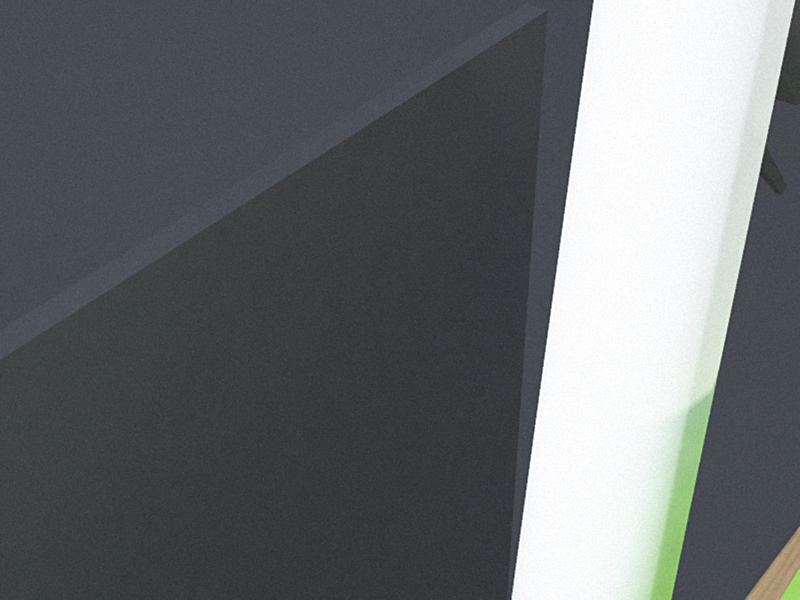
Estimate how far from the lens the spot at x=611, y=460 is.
39.9 cm
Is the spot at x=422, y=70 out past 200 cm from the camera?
No
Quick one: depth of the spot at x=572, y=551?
41.8 cm
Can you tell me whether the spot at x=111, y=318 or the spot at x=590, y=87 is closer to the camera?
The spot at x=590, y=87
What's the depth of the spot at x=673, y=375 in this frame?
38.6 cm
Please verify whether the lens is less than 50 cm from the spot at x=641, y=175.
Yes
